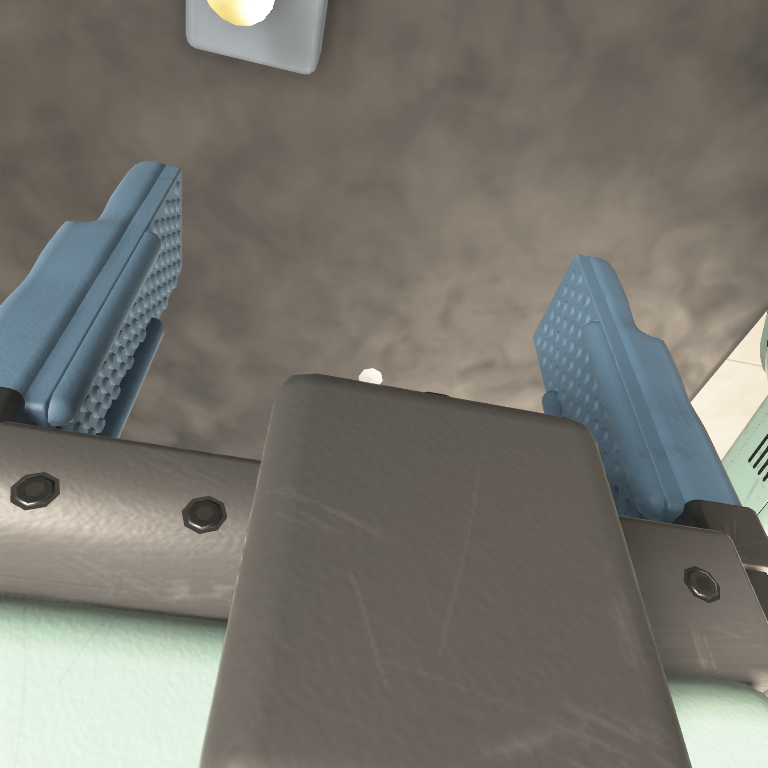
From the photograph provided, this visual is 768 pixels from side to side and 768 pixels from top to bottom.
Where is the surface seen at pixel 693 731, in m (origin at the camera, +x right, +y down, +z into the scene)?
(0.031, 0.035, 0.062)

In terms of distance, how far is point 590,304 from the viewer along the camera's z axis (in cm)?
13.9

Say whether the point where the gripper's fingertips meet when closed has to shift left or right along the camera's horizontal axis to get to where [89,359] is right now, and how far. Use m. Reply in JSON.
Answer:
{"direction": "left", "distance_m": 0.043}

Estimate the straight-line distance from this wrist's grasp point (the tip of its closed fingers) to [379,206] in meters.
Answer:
0.196

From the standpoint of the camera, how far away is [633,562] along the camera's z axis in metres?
0.077

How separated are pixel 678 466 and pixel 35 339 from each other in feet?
0.345

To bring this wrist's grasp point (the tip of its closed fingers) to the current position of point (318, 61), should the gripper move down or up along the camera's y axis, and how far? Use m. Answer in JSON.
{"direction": "up", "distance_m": 0.120}

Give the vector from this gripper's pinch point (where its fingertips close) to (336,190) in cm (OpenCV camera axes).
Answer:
(-2.4, -7.4, 17.8)

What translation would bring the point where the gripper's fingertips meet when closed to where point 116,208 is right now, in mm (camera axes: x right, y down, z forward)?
(-51, -4, -33)

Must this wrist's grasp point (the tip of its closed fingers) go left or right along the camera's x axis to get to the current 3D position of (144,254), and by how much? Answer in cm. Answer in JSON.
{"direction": "left", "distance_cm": 4.3}

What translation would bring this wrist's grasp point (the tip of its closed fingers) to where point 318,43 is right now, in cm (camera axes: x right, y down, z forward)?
(-2.6, -11.3, 10.5)

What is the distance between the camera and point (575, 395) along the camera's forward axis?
13.7cm

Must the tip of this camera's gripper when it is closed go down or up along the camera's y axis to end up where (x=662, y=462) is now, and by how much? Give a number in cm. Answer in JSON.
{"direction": "down", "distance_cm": 4.5}

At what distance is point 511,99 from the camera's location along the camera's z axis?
0.298 m

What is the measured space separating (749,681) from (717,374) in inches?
63.21

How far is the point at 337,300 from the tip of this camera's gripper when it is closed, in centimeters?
23.2

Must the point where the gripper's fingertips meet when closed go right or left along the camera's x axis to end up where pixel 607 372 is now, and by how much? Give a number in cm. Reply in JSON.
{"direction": "right", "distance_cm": 4.7}

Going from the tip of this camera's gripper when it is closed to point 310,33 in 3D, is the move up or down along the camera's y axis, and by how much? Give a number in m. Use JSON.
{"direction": "up", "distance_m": 0.114}

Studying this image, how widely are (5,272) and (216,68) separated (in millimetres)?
192

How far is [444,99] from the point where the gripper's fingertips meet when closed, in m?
0.182
